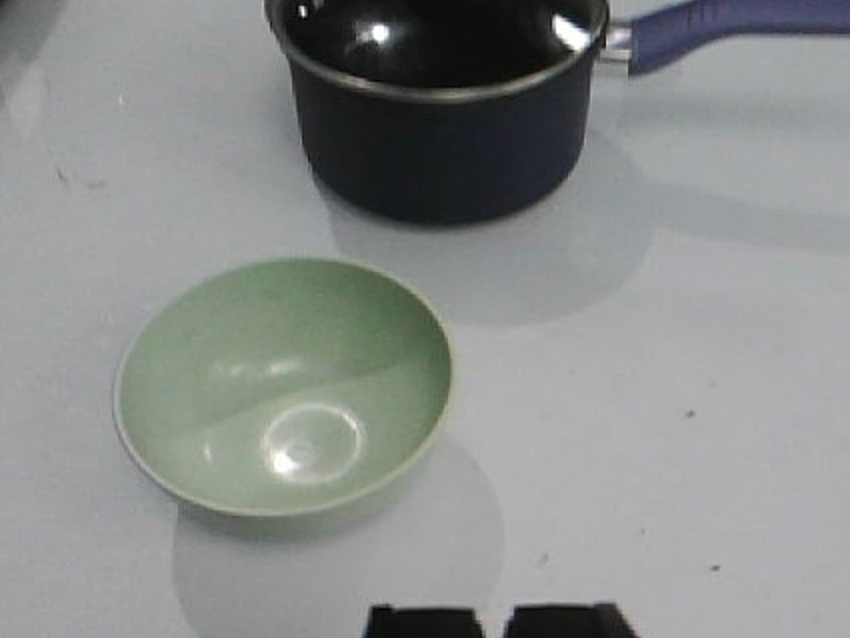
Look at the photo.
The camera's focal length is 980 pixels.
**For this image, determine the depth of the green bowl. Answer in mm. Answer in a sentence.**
The green bowl sits about 467 mm away.

